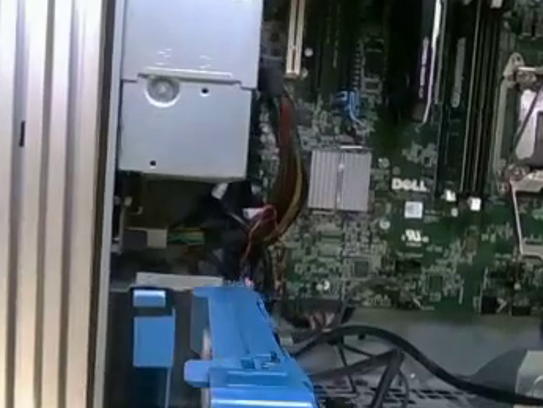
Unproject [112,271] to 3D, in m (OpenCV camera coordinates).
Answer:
(-0.083, 0.035, 0.318)

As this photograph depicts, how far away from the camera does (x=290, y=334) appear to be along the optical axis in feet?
1.57

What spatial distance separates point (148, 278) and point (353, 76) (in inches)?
9.53

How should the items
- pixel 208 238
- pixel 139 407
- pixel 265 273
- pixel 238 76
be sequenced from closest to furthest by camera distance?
pixel 238 76 < pixel 139 407 < pixel 208 238 < pixel 265 273

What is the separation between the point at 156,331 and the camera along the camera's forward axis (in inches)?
12.31

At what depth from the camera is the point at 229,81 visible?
1.028 ft

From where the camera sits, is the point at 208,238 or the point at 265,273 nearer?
the point at 208,238

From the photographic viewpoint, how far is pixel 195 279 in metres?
0.32

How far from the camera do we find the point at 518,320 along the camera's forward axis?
1.688 ft

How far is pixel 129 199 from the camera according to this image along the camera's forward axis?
0.34m

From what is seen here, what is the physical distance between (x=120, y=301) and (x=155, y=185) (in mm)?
86

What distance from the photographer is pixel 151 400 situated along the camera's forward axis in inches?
13.99

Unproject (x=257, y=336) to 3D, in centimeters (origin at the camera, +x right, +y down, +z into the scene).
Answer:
(-0.4, 3.4, 16.1)

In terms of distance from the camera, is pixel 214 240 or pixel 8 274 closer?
pixel 214 240

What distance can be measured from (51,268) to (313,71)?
0.814 ft

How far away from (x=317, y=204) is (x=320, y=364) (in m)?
0.13

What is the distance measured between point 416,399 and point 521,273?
0.419 ft

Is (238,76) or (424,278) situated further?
(424,278)

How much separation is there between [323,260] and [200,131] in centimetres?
19.7

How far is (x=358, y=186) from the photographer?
1.551 feet

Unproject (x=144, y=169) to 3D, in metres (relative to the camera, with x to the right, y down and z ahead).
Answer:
(-0.063, -0.017, 0.307)

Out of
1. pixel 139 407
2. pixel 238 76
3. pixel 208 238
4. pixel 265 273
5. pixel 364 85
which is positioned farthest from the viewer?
pixel 364 85

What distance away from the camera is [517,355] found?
0.42 metres
